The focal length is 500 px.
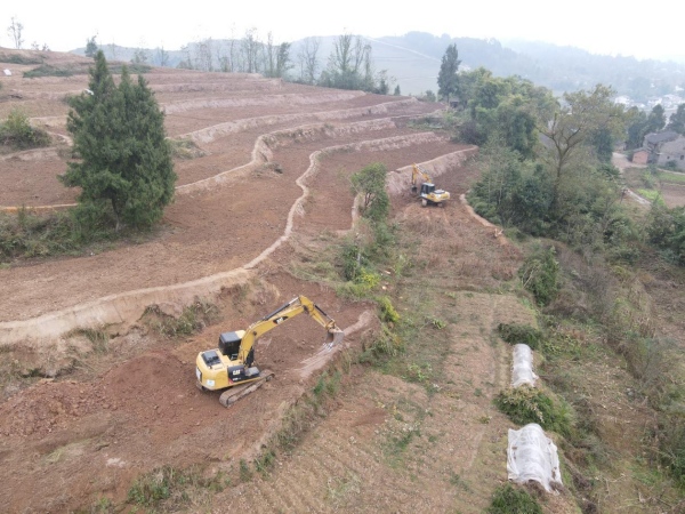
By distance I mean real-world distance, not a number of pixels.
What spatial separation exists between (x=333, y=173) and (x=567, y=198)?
14.6 meters

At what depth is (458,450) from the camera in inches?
492

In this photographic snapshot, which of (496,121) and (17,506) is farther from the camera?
(496,121)

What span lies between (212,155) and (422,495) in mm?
24056

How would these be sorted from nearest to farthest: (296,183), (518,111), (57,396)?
1. (57,396)
2. (296,183)
3. (518,111)

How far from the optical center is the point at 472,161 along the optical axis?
42844 mm

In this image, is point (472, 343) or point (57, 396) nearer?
point (57, 396)

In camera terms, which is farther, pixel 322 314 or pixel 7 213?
pixel 7 213

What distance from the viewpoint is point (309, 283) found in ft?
60.5

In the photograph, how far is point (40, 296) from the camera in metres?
14.3

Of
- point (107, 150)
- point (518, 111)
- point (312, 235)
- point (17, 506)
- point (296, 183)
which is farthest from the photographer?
point (518, 111)

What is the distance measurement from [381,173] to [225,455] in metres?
18.8

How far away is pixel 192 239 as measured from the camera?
19.6m

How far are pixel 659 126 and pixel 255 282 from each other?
246ft

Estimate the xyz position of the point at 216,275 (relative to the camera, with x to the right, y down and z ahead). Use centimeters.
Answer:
(-421, 63, 1662)

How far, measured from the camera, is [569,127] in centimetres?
2875

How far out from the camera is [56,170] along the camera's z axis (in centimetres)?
2377

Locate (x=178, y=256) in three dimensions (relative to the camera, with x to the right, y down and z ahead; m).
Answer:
(-5.86, -0.02, 17.84)

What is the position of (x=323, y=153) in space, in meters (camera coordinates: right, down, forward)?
(-1.38, -7.58, 36.59)

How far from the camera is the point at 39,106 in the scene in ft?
106

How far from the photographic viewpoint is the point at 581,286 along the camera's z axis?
2367 cm

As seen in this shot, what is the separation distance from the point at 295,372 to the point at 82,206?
10.4 m

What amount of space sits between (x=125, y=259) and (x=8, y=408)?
22.0 ft
